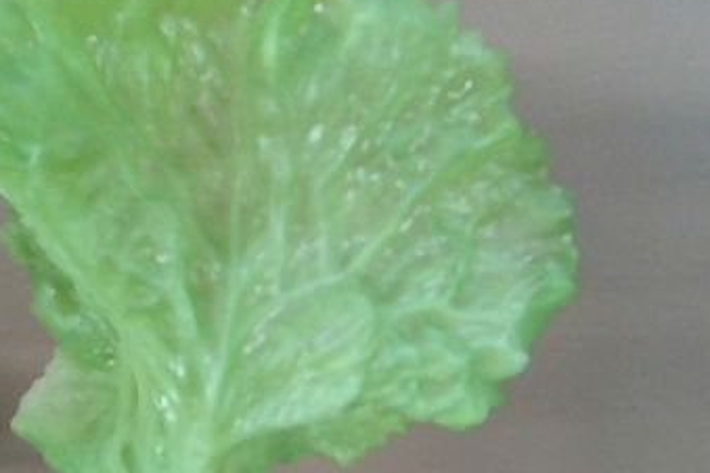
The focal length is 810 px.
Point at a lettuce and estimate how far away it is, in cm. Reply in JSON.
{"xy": [290, 224], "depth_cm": 16.4}
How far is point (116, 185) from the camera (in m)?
0.160
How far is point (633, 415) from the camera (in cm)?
32.4
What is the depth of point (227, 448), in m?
0.164
